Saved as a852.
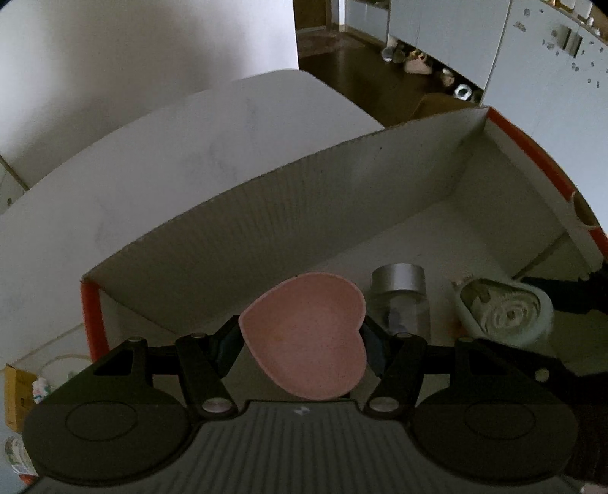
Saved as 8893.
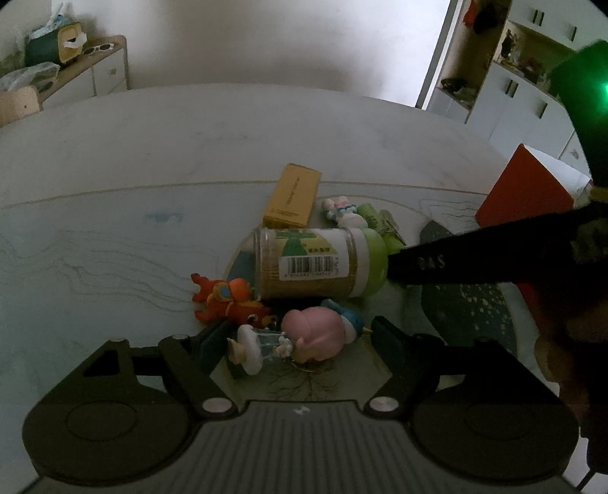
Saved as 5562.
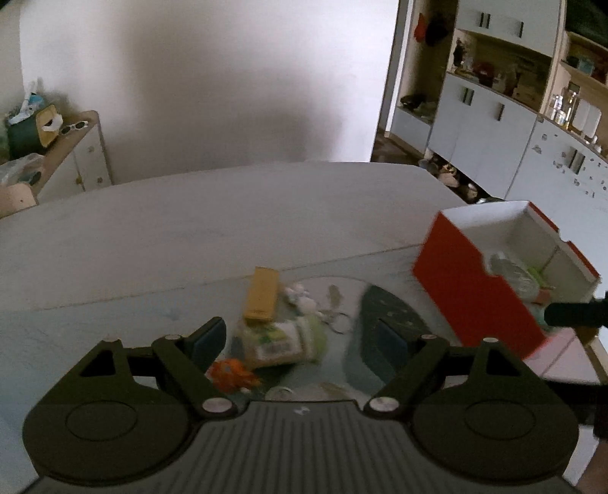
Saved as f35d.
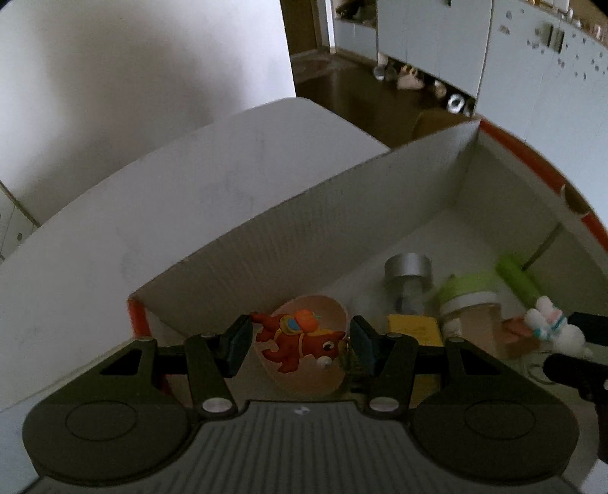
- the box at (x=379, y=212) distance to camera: 19.9 centimeters
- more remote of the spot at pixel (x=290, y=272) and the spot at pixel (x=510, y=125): The spot at pixel (x=510, y=125)
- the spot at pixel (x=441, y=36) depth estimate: 126.8 centimeters
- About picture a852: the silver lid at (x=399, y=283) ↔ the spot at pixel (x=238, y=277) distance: 10.2 centimeters
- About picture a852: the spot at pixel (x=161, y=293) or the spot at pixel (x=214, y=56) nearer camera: The spot at pixel (x=161, y=293)
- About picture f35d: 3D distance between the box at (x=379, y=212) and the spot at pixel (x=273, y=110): 29.1 centimeters
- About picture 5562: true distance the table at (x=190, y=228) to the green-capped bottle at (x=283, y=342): 25.5 centimeters
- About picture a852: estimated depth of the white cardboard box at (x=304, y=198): 15.1 centimeters
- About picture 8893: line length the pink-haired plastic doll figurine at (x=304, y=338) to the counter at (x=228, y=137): 25.8 centimeters
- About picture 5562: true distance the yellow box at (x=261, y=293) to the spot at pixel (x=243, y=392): 10.6 centimeters
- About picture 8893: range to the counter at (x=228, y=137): 30.2 centimeters
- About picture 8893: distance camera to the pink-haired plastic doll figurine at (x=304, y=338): 13.3 centimeters
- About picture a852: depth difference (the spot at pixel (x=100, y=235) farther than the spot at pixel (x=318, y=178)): 10.7 centimeters
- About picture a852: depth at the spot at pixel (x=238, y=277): 18.0 centimeters
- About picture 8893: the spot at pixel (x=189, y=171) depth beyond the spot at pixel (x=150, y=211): 3.9 centimeters
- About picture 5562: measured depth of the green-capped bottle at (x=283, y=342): 25.1 centimeters
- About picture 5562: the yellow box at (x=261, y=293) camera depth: 30.4 centimeters
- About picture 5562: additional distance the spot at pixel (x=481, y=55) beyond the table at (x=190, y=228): 129.2 centimeters
